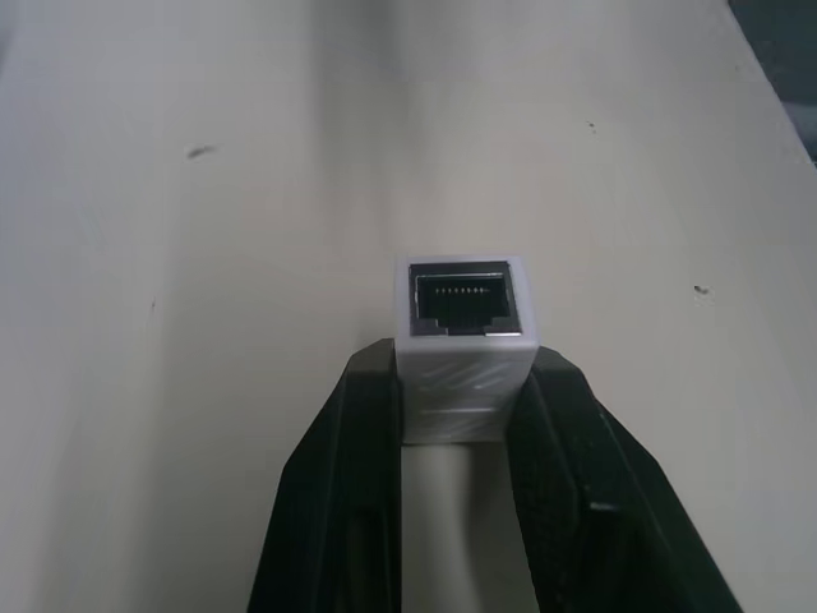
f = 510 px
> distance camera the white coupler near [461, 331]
around 7.5 cm
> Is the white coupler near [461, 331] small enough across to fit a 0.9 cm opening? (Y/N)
N
